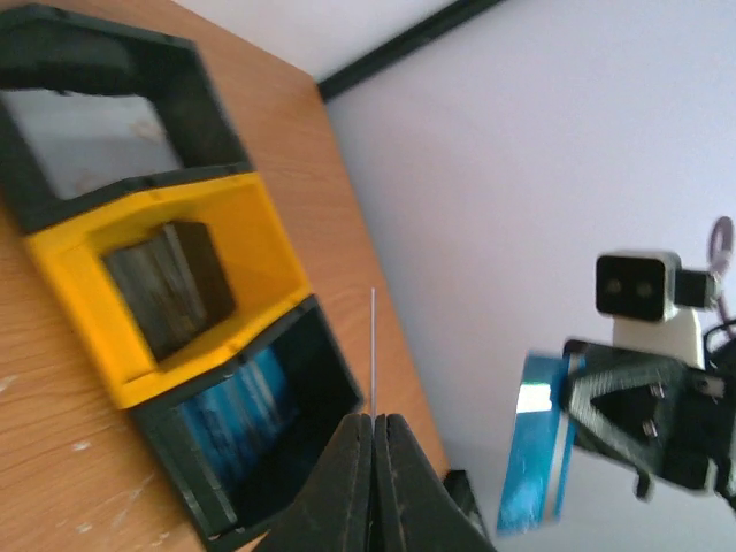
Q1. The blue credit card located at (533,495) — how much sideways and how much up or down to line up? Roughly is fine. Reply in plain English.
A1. To center the blue credit card located at (533,495) on the tool axis, the gripper moves 77 millimeters to the right and 109 millimeters down.

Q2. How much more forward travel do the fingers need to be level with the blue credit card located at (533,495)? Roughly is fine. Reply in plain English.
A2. The remaining forward travel before the fingers are even with the blue credit card located at (533,495) is 77 millimeters.

